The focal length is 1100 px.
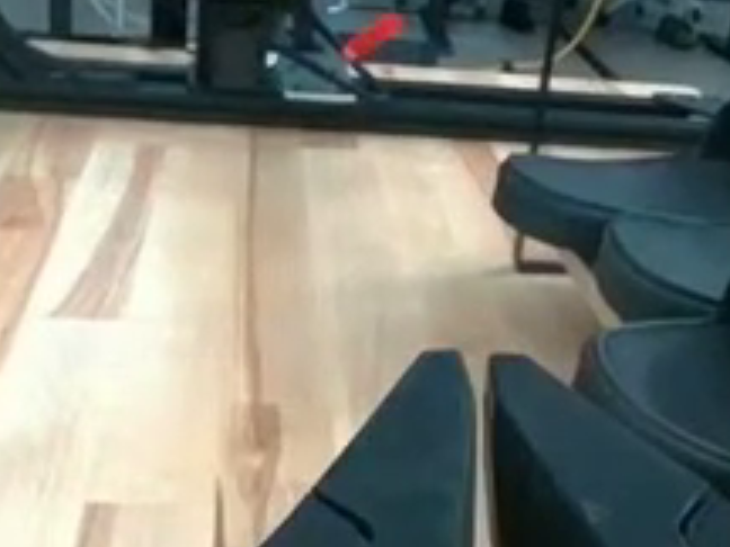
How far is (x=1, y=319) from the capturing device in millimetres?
485

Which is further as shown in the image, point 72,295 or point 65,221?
point 65,221

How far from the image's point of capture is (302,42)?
2.539 feet

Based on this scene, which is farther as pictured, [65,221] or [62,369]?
[65,221]

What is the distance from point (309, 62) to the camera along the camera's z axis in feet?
2.517

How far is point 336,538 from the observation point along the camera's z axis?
0.070m

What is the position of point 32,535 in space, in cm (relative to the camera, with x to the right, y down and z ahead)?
(-10.7, 8.4, 36.2)

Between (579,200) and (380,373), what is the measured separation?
11.5 centimetres

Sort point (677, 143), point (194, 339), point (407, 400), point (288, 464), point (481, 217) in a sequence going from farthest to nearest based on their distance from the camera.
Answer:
1. point (677, 143)
2. point (481, 217)
3. point (194, 339)
4. point (288, 464)
5. point (407, 400)

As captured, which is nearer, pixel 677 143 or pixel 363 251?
pixel 363 251

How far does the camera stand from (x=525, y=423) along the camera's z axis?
0.088 meters

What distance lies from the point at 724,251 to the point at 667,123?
37.1 cm

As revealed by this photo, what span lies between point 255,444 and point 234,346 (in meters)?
0.073

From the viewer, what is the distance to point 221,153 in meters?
0.693

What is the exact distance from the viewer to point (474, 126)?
77.2 centimetres

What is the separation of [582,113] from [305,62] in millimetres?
205

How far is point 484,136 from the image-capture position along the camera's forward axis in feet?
2.533

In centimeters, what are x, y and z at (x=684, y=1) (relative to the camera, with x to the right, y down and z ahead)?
(130.9, -111.7, 440.6)

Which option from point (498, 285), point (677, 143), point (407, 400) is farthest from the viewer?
point (677, 143)

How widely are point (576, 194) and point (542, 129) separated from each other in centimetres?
30.0

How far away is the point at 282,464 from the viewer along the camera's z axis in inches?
16.12

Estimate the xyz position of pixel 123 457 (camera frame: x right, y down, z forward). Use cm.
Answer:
(-8.7, 6.6, 40.3)

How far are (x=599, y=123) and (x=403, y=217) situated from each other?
229 mm
